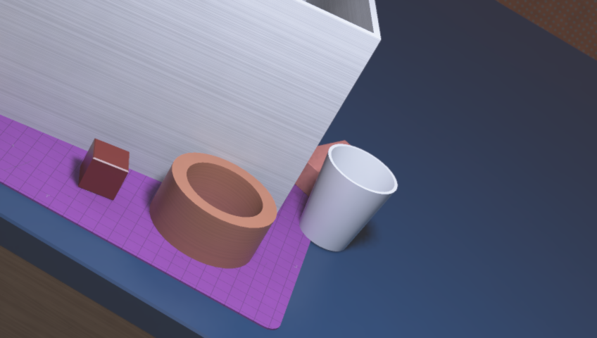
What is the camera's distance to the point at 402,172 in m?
1.729

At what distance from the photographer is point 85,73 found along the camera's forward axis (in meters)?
1.401

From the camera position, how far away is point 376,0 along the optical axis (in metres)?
2.120

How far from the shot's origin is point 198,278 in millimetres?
1359

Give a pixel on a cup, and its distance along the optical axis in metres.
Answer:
(344, 198), 1.471 metres

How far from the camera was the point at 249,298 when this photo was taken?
1.372m

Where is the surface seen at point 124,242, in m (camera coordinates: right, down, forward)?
(-0.149, 0.063, 1.349)

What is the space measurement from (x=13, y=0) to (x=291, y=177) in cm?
30.3

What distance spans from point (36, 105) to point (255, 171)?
0.685 ft

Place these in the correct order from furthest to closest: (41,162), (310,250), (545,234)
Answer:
1. (545,234)
2. (310,250)
3. (41,162)

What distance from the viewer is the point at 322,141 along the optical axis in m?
1.694

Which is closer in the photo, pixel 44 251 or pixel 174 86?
pixel 44 251

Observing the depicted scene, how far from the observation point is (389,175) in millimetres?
1513

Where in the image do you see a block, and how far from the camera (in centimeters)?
(103, 169), 137.5 centimeters

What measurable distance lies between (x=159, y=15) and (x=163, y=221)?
7.10 inches

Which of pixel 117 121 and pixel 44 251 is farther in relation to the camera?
pixel 117 121

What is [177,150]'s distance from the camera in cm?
144.3

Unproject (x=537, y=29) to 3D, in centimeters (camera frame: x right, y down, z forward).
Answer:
(35.7, -20.9, 234.7)

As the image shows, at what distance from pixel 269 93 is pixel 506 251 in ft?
1.336
